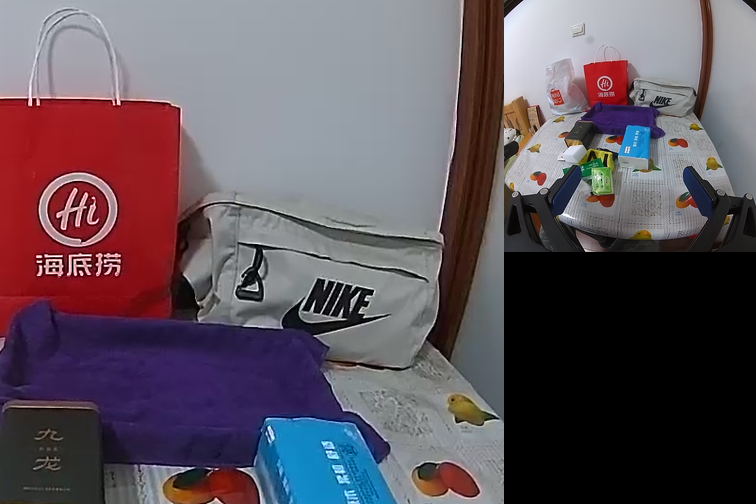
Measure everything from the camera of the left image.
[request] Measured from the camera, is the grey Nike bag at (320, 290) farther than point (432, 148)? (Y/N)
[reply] N.
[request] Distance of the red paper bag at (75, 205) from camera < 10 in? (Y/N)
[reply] N.
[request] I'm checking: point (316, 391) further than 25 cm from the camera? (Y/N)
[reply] Y.
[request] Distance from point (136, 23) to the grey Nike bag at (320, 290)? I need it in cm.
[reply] Measured in 3D, the distance from the grey Nike bag at (320, 290) to point (136, 23) is 39.2 cm.
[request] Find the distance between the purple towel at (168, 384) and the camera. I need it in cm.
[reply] The distance between the lens and the purple towel at (168, 384) is 58.6 cm.
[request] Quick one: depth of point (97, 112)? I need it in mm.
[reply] The camera sees point (97, 112) at a depth of 590 mm.
